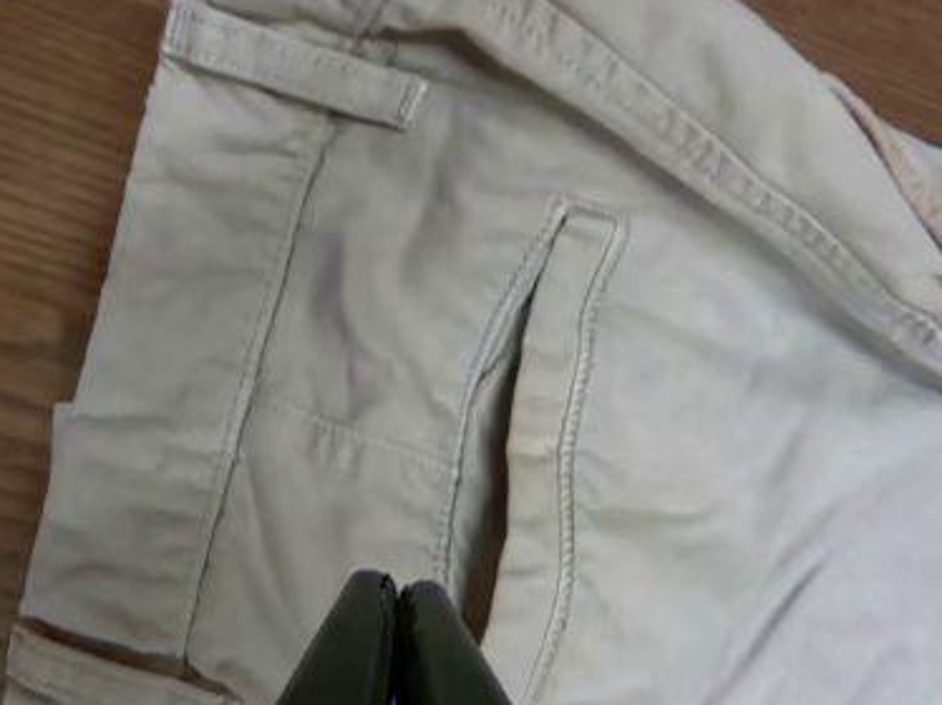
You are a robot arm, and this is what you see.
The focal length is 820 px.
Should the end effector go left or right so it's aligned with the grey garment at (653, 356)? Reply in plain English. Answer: The answer is right.
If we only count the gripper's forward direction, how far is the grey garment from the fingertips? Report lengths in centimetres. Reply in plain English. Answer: 9.3 cm ahead.
